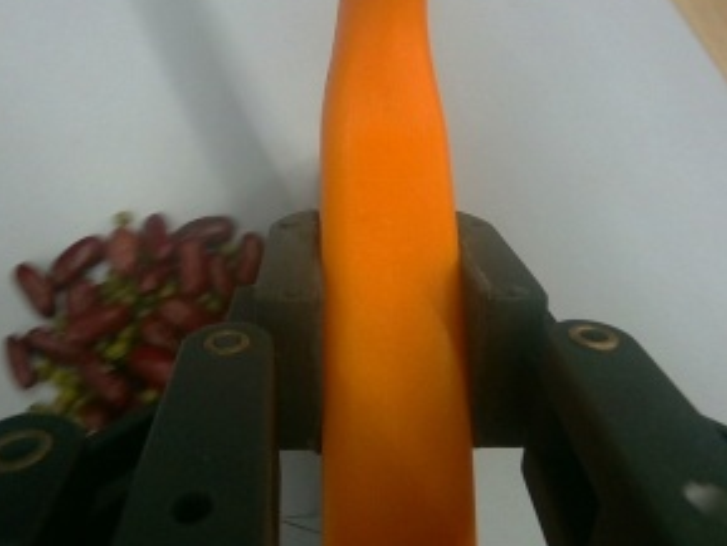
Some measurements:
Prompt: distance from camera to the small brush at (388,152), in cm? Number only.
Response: 7.7

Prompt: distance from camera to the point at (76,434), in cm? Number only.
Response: 6.0

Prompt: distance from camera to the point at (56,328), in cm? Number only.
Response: 13.0

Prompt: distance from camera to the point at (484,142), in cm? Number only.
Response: 18.2

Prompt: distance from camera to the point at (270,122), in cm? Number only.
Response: 16.1

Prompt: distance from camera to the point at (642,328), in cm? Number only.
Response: 18.3

